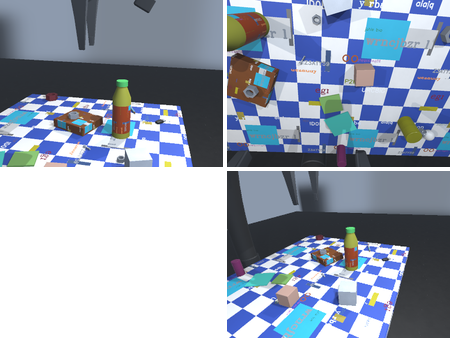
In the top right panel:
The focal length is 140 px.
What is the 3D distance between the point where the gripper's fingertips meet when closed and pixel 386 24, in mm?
295

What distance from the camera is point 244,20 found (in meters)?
0.23

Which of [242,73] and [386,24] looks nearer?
[386,24]

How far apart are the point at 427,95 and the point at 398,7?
248mm

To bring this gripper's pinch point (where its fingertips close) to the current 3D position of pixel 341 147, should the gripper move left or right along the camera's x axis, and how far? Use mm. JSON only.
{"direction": "right", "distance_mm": 36}

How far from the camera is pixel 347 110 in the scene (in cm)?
41.6

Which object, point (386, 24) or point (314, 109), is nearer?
point (386, 24)

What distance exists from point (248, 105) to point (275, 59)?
167 mm

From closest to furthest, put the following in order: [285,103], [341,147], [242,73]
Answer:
1. [242,73]
2. [285,103]
3. [341,147]

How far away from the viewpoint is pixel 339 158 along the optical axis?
0.44 meters

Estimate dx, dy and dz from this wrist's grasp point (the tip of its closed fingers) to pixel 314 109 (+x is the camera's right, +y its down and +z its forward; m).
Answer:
(-0.041, 0.020, 0.301)

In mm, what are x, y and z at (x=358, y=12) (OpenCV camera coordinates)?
(42, -144, 293)

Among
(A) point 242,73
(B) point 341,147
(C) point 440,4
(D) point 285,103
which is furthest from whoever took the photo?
(B) point 341,147

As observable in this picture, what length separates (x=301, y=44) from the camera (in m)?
0.32

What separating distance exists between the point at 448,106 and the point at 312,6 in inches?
17.67

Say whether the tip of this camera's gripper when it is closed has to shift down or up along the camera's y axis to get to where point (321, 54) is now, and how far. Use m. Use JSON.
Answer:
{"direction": "up", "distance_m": 0.121}

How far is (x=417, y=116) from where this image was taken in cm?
43.3

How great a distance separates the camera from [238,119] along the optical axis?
42.3 centimetres

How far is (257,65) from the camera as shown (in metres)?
0.32

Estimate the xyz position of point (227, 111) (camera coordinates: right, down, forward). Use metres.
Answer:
(-0.312, 0.078, 0.407)

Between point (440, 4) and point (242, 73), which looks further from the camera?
point (242, 73)

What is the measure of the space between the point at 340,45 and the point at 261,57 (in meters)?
0.18

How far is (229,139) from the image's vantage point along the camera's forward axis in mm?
461

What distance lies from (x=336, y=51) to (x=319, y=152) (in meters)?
0.36

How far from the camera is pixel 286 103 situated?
398 millimetres

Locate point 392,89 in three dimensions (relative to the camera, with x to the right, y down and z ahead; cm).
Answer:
(14.6, 1.6, 38.5)

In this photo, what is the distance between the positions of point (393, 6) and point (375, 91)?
0.20 m
